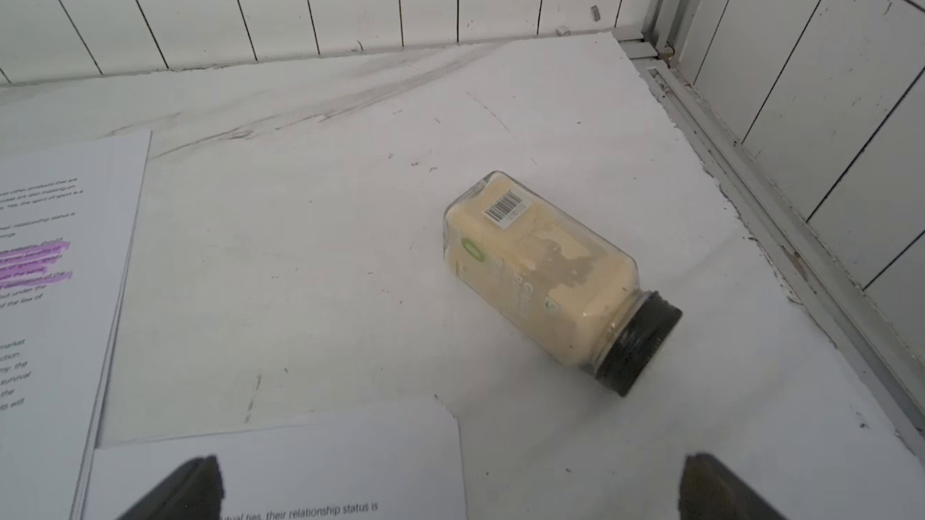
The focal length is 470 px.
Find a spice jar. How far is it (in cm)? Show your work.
Position in the image: (541, 266)
Opposite edges: (449, 205), (655, 352)
Span in pixels = √((655 − 449)² + (352 − 205)²) = 253 px
Physical span ≈ 10.5 cm
Depth = focal length × physical span ÷ span in pixels = 470 × 10.5 ÷ 253 = 19.5 cm
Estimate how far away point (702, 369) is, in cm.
21.4
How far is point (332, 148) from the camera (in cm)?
31.7
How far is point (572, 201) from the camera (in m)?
0.285
